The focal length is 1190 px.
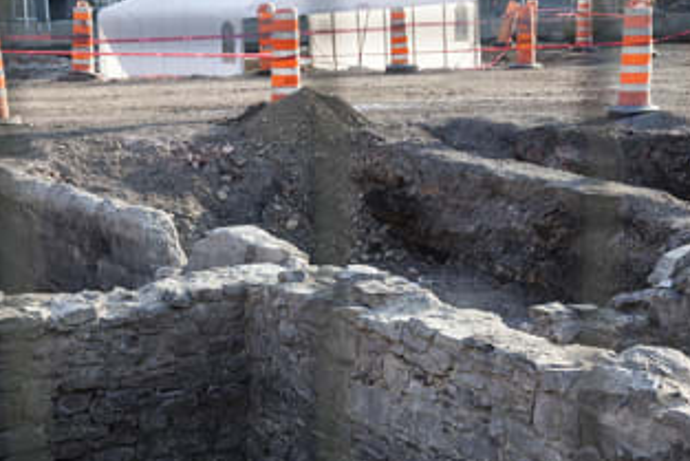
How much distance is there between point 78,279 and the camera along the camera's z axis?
773 cm

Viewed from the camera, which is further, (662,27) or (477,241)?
(662,27)

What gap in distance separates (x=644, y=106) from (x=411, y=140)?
2.18 m

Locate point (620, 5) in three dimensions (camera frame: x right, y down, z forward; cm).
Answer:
(529, -432, 2349)

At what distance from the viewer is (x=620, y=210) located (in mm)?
7733

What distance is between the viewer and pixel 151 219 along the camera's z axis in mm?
6932

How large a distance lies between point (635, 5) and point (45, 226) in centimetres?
578

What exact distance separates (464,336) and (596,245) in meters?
3.72

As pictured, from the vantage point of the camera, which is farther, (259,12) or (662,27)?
(662,27)

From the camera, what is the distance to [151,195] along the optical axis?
341 inches

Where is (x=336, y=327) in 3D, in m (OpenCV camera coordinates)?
(-0.04, 0.41, 4.98)

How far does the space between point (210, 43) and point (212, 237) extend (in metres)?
11.8

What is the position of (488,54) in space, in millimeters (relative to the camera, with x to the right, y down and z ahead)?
(2660, -3278, 22580)

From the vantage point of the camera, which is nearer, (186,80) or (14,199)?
(14,199)

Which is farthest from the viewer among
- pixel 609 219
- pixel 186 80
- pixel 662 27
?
pixel 662 27

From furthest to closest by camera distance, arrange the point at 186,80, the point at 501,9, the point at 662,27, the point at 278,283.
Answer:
the point at 501,9, the point at 662,27, the point at 186,80, the point at 278,283

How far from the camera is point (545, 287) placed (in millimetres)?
8118

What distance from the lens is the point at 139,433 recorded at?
561 cm

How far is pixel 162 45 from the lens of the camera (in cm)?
1867

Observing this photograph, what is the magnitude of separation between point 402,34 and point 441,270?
897cm

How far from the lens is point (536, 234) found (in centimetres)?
815

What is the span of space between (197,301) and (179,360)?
0.30 m

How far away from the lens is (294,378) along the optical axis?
17.5ft
